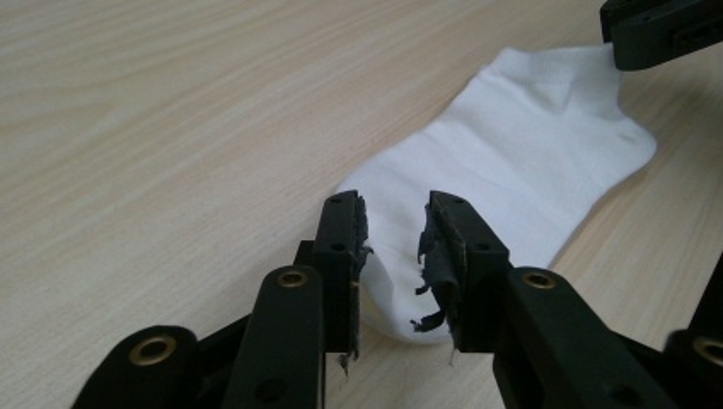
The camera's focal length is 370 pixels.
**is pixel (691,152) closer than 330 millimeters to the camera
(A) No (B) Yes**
(B)

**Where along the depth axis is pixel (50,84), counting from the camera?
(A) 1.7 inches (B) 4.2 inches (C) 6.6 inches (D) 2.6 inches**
(C)

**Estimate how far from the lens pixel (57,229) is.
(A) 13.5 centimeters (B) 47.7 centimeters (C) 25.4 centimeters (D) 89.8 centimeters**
(A)

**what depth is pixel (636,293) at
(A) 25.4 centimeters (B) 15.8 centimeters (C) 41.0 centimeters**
(B)

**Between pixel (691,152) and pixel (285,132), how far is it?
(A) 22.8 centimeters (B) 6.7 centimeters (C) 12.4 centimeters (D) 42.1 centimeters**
(A)

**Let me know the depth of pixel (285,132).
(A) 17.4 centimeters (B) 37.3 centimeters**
(A)

